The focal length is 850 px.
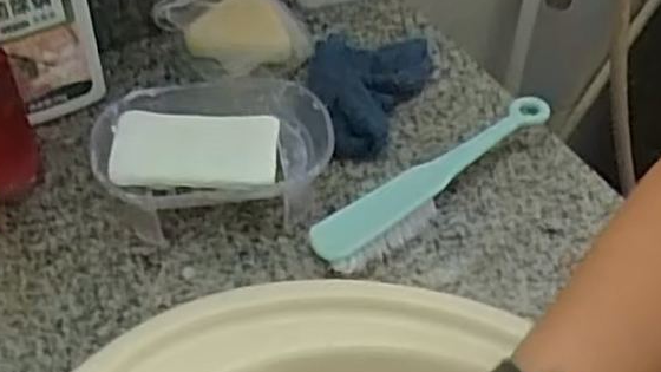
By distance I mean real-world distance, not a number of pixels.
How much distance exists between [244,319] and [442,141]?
213mm

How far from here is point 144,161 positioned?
53.8 cm

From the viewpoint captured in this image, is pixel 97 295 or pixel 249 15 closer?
pixel 97 295

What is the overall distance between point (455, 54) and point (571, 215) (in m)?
0.175

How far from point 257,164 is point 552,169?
221mm

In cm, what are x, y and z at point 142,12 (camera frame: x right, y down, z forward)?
(-14.6, -13.5, 67.1)

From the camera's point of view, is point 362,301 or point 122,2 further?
point 122,2

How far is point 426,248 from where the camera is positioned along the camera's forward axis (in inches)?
22.22

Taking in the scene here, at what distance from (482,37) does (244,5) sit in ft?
1.274

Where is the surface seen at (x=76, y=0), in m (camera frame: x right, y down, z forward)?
(-0.170, -0.124, 0.579)

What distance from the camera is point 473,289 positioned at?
542 millimetres

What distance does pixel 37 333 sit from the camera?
1.690 ft

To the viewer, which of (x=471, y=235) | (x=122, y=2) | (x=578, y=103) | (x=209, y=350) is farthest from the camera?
(x=578, y=103)

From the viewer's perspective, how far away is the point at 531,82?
107.1cm

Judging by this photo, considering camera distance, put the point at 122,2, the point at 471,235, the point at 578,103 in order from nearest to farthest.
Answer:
the point at 471,235, the point at 122,2, the point at 578,103

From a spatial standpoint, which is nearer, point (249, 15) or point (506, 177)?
point (506, 177)

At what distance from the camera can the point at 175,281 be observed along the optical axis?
1.781ft

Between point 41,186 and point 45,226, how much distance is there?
39mm

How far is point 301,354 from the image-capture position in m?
0.509

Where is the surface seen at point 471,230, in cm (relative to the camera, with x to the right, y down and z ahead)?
(9.6, 3.1, 57.7)

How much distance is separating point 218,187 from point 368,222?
0.326ft

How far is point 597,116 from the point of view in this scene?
1.148 metres

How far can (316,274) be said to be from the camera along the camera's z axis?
1.815ft
